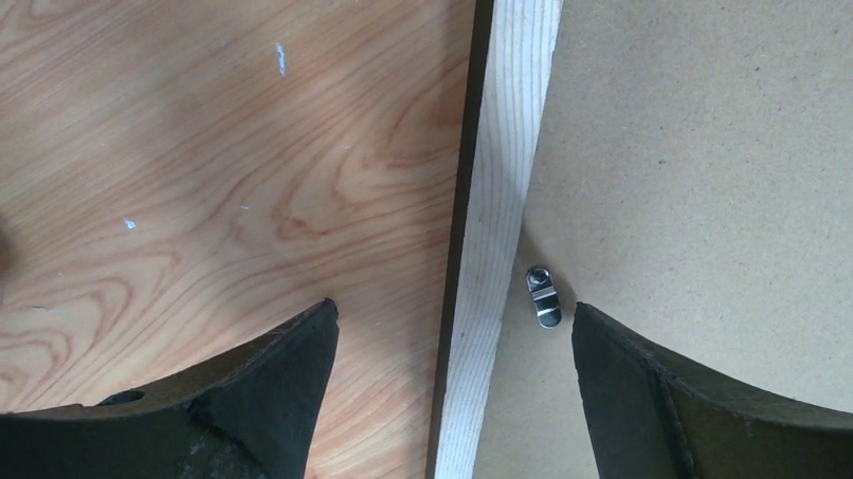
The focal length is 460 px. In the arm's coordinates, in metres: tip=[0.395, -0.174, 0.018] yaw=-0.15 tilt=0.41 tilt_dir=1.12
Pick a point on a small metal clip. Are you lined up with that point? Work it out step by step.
Small metal clip: pixel (540, 284)
Spot straight below the gripper: (452, 311)
Error right in the picture ≈ 0.029 m
Error up in the picture ≈ 0.006 m
Picture right, in the arm's axes = (cos(yaw), sin(yaw)) = (cos(-0.15), sin(-0.15)) = (0.989, -0.149)
Picture up, in the arm's axes = (-sin(yaw), cos(yaw)) = (0.149, 0.989)
Move = error right · picture right + error up · picture up = 0.029 · (0.989, -0.149) + 0.006 · (0.149, 0.989) = (0.030, 0.002) m
New position = tip + move = (0.395, -0.174) + (0.030, 0.002) = (0.425, -0.172) m
Distance to move = √(0.030² + 0.002²) = 0.030 m
Lined up (within 0.02 m)? 0.030 ≥ 0.02, so no
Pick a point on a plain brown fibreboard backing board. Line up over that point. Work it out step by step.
Plain brown fibreboard backing board: pixel (711, 210)
Spot straight below the gripper: (452, 311)
Error right in the picture ≈ 0.085 m
Error up in the picture ≈ 0.031 m
Picture right, in the arm's axes = (cos(yaw), sin(yaw)) = (cos(-0.15), sin(-0.15)) = (0.989, -0.149)
Picture up, in the arm's axes = (-sin(yaw), cos(yaw)) = (0.149, 0.989)
Move = error right · picture right + error up · picture up = 0.085 · (0.989, -0.149) + 0.031 · (0.149, 0.989) = (0.089, 0.018) m
New position = tip + move = (0.395, -0.174) + (0.089, 0.018) = (0.484, -0.156) m
Distance to move = √(0.089² + 0.018²) = 0.091 m
Lined up to begin with (within 0.02 m)? 0.091 ≥ 0.02, so no
